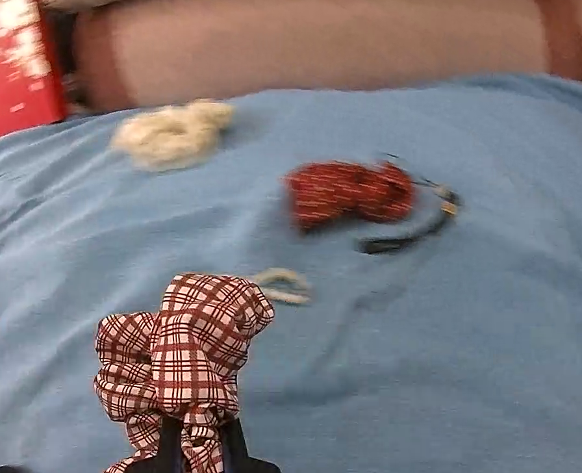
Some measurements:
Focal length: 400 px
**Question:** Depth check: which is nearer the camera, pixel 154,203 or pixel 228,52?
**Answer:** Pixel 154,203.

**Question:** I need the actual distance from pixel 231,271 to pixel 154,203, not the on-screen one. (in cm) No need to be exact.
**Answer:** 12 centimeters.

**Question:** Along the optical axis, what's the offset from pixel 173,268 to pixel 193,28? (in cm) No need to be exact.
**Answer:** 21 centimeters.

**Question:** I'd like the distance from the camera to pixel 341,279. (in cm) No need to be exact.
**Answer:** 26 centimeters.

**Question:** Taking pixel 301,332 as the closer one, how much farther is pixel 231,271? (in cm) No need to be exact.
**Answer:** 4 centimeters.

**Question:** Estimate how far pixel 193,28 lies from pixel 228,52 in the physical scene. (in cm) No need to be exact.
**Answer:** 6 centimeters.

